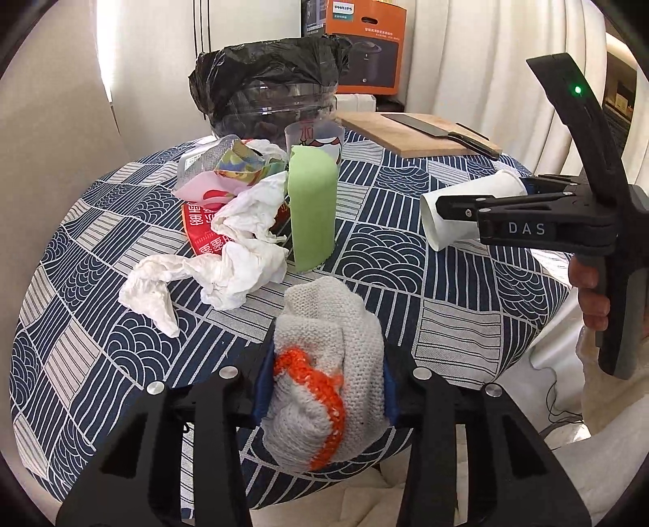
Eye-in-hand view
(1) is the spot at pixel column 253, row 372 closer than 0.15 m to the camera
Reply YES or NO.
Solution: YES.
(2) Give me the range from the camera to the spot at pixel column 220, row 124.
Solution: Approx. 0.322 m.
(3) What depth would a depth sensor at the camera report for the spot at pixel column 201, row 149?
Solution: Approx. 0.221 m.
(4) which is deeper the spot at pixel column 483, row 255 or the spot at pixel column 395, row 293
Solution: The spot at pixel column 483, row 255.
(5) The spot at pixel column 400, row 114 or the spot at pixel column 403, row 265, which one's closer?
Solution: The spot at pixel column 403, row 265.
